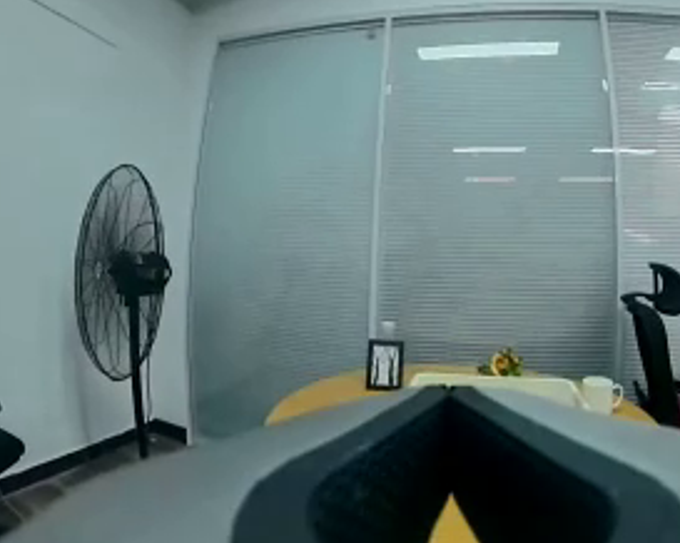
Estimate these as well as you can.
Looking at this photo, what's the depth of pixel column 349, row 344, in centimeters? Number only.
171.9
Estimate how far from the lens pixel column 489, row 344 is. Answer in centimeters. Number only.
147.8
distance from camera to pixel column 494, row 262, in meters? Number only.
1.451
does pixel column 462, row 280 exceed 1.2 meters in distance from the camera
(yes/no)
Yes
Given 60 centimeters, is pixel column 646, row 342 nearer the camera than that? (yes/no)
No
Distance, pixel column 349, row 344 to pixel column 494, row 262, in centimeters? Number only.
73.3
